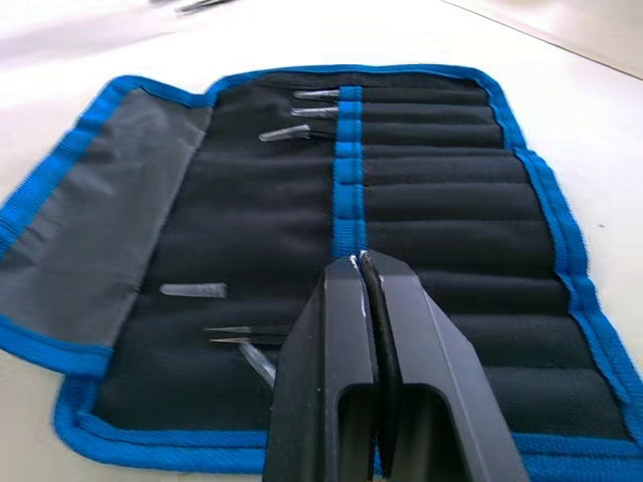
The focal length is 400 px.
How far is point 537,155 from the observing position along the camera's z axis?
0.170m

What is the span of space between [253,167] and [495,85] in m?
0.137

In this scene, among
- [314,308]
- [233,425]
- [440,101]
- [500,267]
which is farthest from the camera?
[440,101]

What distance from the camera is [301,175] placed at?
0.174 meters

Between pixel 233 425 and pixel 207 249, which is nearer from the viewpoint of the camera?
pixel 233 425

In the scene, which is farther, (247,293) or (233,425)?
(247,293)

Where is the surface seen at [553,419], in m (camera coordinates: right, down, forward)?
(0.062, 0.048, 0.103)

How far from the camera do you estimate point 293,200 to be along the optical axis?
16.4 centimetres

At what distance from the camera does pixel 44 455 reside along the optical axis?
0.349ft

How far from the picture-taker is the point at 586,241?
14.4 centimetres

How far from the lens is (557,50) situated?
0.248 meters

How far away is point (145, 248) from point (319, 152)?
0.088 metres

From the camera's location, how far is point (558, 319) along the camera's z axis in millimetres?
122

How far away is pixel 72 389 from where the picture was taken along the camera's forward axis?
4.60 inches

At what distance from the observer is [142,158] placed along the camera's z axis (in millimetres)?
186

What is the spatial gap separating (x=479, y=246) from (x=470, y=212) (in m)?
0.016

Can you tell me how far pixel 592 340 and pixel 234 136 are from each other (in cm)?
17.3

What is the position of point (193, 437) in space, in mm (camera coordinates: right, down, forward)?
(-35, 55, 107)

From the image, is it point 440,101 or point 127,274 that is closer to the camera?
point 127,274

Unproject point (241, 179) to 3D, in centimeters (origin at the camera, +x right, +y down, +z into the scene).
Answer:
(-3.5, -2.6, 17.6)

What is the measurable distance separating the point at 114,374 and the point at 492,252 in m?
0.130

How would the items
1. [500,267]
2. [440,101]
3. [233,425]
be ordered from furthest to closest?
[440,101] > [500,267] > [233,425]

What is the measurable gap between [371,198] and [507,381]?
0.264 ft
